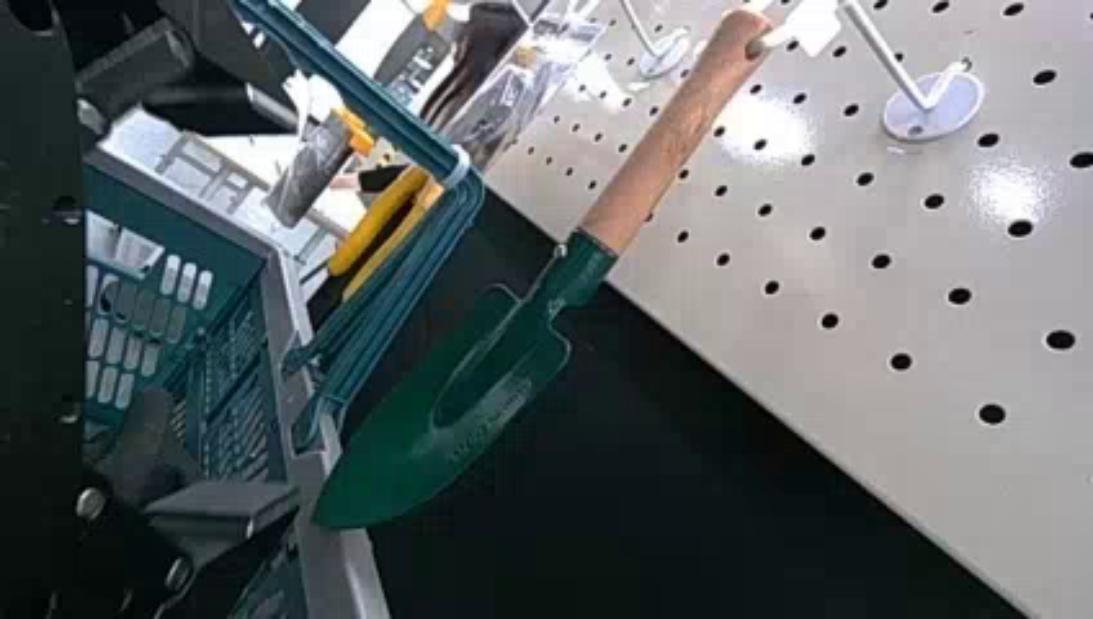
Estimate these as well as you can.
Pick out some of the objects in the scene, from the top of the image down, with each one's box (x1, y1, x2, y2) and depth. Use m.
white pegboard: [487, 0, 1093, 619], 0.197 m
white pegboard hook: [619, 0, 691, 77], 0.363 m
white pegboard hook: [753, 0, 985, 142], 0.223 m
yellow handled tool: [327, 168, 428, 276], 0.315 m

